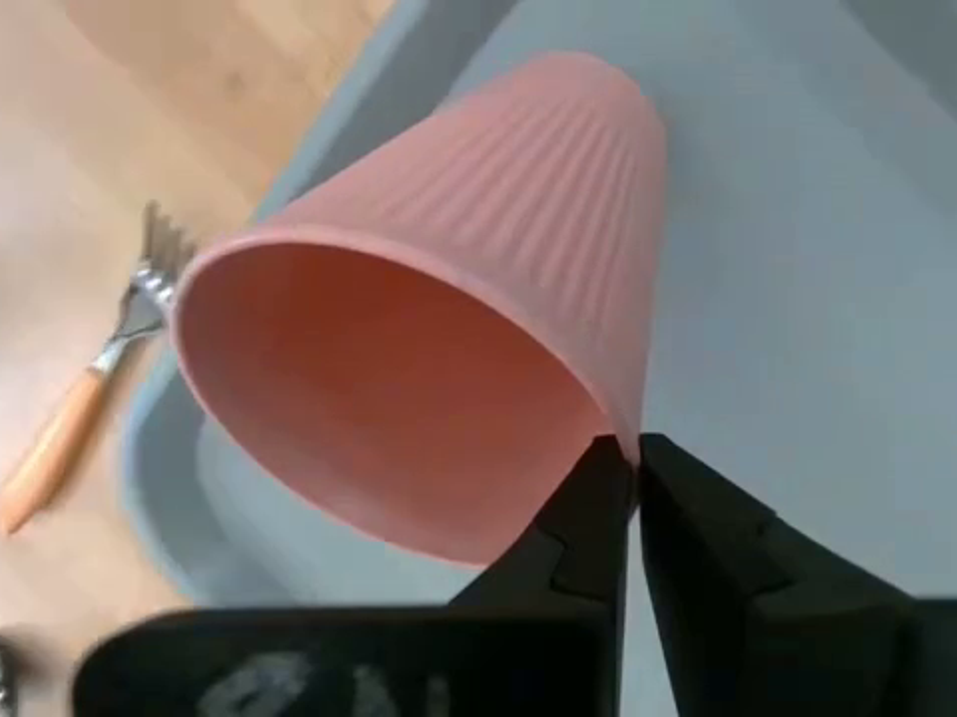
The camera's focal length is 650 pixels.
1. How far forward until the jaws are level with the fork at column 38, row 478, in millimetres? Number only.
171
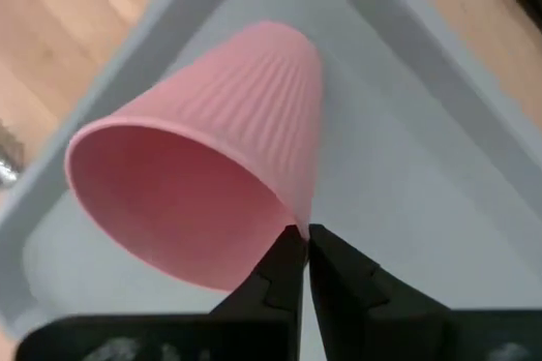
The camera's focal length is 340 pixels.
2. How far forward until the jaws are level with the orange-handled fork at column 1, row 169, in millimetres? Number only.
130
